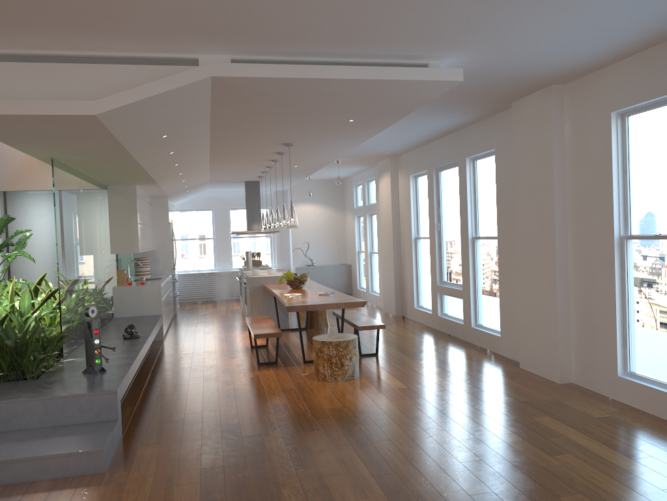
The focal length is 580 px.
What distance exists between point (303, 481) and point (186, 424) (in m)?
1.50

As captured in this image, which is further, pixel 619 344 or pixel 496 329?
pixel 496 329

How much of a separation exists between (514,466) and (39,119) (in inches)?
146

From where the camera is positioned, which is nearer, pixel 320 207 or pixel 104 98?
pixel 104 98

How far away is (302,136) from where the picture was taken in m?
6.33

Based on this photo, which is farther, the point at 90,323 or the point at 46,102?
the point at 90,323

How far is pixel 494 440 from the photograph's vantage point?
3.95 meters

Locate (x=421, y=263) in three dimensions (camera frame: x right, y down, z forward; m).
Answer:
(1.39, 0.21, 9.13)

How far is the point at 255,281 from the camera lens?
353 inches

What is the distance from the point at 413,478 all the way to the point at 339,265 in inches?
390

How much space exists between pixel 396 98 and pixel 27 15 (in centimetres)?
267

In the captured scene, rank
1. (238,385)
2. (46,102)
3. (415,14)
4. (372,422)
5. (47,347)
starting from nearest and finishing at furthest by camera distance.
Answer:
(415,14) < (46,102) < (372,422) < (47,347) < (238,385)

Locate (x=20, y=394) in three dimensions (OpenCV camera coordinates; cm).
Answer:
(-228, 105, 420)

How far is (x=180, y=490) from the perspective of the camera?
11.0 ft

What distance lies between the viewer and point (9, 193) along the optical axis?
8.59m

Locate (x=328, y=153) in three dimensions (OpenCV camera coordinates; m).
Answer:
(-0.07, -1.30, 7.74)

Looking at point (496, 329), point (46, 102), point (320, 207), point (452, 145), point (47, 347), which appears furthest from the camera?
point (320, 207)

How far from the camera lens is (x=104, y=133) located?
4319mm

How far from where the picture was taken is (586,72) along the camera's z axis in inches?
189

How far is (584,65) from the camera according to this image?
4597mm

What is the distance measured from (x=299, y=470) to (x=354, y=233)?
951 centimetres

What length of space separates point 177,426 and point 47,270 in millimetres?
5345

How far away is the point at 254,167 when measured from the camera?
9020 mm
